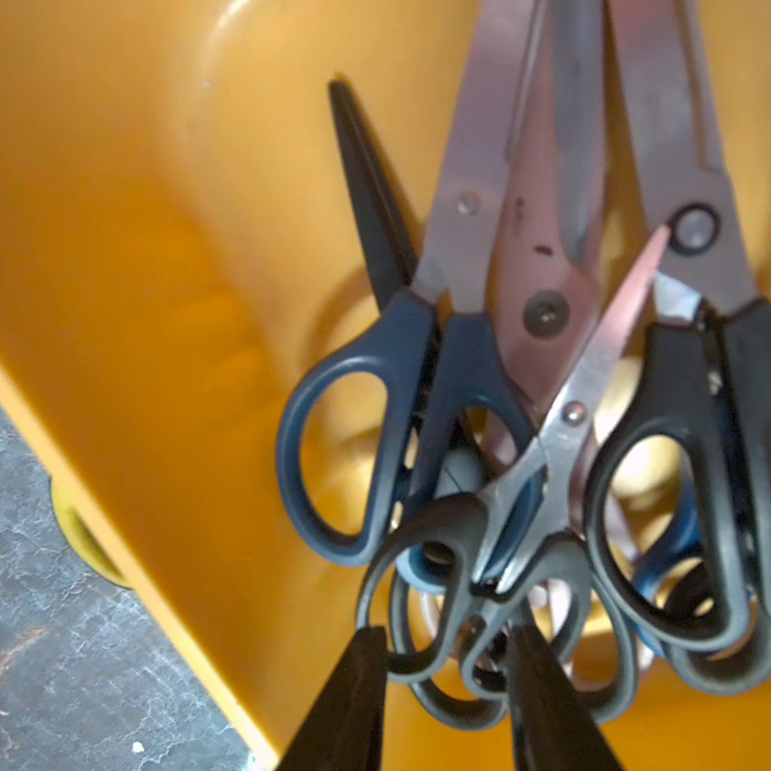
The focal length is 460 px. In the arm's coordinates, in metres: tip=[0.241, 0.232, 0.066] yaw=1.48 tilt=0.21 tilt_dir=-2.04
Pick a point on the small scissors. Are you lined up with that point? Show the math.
Small scissors: pixel (546, 461)
Where the gripper would land: (456, 599)
Offset right in the image ≈ 0.018 m
Offset up in the image ≈ 0.031 m
Image right, in the arm's axes = (cos(yaw), sin(yaw)) = (cos(1.48), sin(1.48)) = (0.091, 0.996)
Image up, in the arm's axes = (-sin(yaw), cos(yaw)) = (-0.996, 0.091)
Move = offset right * image right + offset up * image up = 0.018 * (0.091, 0.996) + 0.031 * (-0.996, 0.091) = (-0.029, 0.021) m
New position = tip + move = (0.241, 0.232) + (-0.029, 0.021) = (0.212, 0.253) m
Length of the move = sqrt((-0.029)^2 + 0.021^2) = 0.036 m
Lined up (within 0.02 m)? 0.036 >= 0.02, so no
